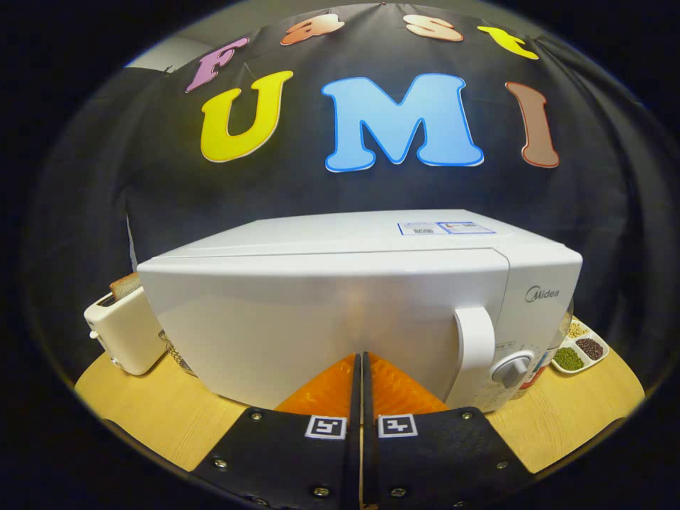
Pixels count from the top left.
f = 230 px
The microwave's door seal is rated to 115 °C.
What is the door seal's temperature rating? The door seal is rated to 115 °C.
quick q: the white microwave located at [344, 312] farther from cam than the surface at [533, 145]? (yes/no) No
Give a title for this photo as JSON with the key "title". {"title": "Gripper facing a white microwave"}
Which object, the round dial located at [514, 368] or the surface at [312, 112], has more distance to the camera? surface at [312, 112]
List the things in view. Microwave, toaster, bread, divided tray, table, colorful letters, black backdrop, gripper
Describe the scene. A white Midea microwave sits on a light wooden table, with a toaster to its left and a divided tray of small grains or beans to its right. Behind it, a black cloth backdrop carries colorful letters spelling "Fast UMI". A gripper with orange inner parts and two printed markers is in the foreground.
